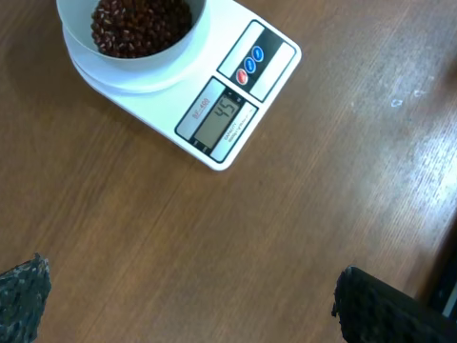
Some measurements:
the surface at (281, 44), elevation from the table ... 0.018 metres
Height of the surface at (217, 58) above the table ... 0.023 metres
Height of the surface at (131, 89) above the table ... 0.036 metres
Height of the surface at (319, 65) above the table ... 0.000 metres
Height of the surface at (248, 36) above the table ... 0.021 metres
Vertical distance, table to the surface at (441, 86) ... 0.000 metres
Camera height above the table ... 0.304 metres
